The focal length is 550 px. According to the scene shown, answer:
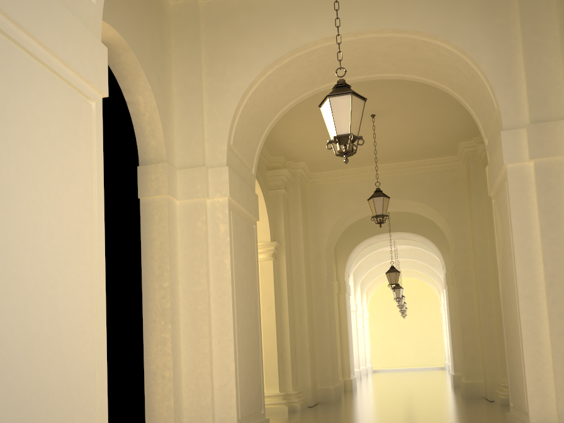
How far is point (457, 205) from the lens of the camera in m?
15.3

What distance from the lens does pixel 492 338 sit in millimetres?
13289

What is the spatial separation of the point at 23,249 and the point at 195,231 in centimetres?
408

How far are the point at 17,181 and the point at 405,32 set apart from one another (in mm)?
5703

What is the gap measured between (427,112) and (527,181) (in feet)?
20.3

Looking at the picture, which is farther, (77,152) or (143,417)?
(143,417)

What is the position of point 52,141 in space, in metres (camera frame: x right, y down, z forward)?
(-1.59, -0.47, 3.98)

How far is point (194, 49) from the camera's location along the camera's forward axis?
8.21 metres

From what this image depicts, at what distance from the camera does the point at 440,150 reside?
590 inches

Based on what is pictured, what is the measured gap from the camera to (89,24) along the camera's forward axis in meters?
4.72

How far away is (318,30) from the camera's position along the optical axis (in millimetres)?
7925

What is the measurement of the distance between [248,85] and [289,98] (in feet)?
3.87

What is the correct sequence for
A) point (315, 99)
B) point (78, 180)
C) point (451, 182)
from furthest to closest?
point (451, 182) > point (315, 99) > point (78, 180)

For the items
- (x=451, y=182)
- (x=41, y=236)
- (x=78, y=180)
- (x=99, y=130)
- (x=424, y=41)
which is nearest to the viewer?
(x=41, y=236)

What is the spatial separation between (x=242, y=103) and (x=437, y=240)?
43.6ft

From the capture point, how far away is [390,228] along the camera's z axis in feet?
66.0

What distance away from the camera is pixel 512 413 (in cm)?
726

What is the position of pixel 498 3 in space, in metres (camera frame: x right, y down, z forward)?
(2.74, -2.59, 7.42)

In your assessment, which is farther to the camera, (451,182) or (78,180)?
(451,182)

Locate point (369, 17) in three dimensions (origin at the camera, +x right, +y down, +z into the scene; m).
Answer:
(1.16, -2.54, 7.80)

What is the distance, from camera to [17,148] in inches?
142

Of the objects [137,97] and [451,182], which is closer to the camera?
[137,97]

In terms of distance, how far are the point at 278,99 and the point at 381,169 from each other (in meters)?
7.64
